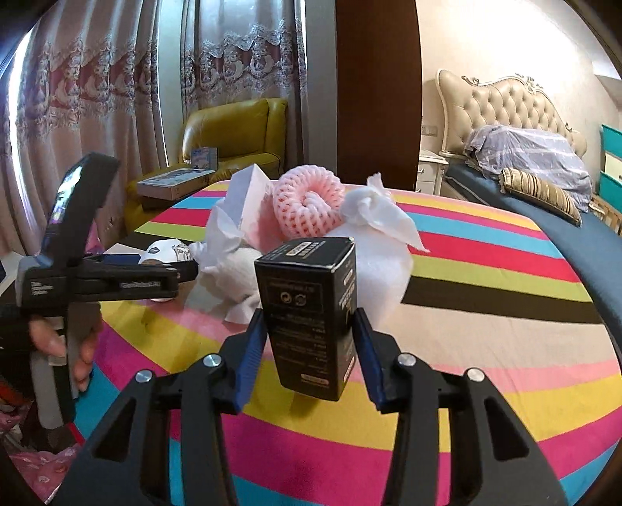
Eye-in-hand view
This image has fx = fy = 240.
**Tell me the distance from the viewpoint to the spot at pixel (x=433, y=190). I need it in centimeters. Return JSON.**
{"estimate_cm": 150}

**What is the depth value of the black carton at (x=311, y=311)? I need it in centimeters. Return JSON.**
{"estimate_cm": 10}

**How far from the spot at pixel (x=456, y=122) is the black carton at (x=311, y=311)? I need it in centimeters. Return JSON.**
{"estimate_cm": 196}

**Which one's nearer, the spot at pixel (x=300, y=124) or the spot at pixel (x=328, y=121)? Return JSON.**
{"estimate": "spot at pixel (x=328, y=121)"}

